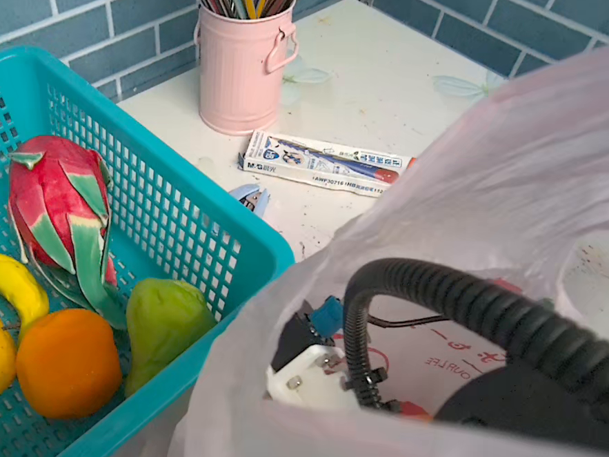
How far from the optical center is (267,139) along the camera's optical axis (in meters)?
0.526

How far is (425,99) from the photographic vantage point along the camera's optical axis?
2.095 ft

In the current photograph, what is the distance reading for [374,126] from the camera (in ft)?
1.942

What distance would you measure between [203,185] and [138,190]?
76 millimetres

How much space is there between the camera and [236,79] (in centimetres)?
50.5

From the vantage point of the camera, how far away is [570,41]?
700 millimetres

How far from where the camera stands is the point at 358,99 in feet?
2.047

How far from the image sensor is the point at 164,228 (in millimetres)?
371

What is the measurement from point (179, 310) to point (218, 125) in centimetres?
29.4

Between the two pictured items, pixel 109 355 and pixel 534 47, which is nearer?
pixel 109 355

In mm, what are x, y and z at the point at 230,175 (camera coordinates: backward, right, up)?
(-502, -83, 49)

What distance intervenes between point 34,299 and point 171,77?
38.5 cm

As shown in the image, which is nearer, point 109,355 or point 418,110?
point 109,355

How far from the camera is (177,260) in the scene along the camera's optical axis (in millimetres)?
373

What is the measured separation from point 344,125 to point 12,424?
0.455 meters

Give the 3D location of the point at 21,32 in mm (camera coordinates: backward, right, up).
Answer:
(-463, -294, 192)

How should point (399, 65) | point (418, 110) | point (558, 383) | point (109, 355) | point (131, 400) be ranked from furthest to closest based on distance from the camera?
1. point (399, 65)
2. point (418, 110)
3. point (109, 355)
4. point (131, 400)
5. point (558, 383)

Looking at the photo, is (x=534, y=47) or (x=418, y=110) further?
(x=534, y=47)

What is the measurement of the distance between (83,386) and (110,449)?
3.34 inches

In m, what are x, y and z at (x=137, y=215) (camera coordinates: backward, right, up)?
(-0.387, -0.145, 0.011)

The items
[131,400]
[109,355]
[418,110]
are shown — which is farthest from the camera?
[418,110]

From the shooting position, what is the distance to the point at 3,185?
428mm

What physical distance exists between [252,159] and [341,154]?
92 mm
